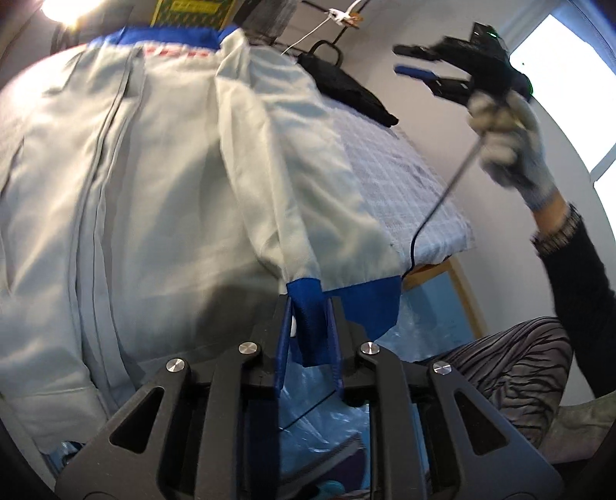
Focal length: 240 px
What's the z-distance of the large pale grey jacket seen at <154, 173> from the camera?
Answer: It's roughly 0.183 m from the lens.
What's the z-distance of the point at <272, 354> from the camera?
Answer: It's roughly 0.075 m from the lens.
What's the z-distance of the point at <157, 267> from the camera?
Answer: It's roughly 0.148 m from the lens.
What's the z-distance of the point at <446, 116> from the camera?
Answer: It's roughly 1.022 m from the lens.
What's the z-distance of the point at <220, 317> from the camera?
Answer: It's roughly 0.159 m from the lens.
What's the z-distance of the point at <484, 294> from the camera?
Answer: It's roughly 0.987 m from the lens.
